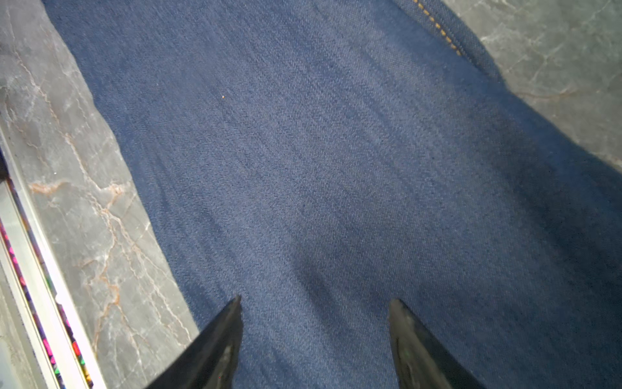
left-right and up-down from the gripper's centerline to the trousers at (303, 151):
0in left, 2in up
